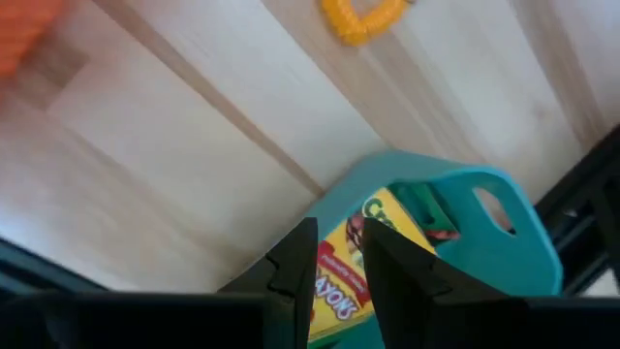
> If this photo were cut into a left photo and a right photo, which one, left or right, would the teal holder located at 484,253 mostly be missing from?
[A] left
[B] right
A
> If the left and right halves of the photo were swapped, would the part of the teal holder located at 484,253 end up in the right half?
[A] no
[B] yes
A
